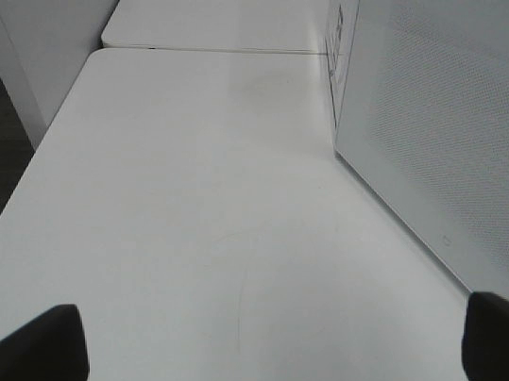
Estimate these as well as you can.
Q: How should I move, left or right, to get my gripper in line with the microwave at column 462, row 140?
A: right
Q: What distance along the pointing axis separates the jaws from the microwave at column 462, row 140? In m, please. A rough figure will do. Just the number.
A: 0.25
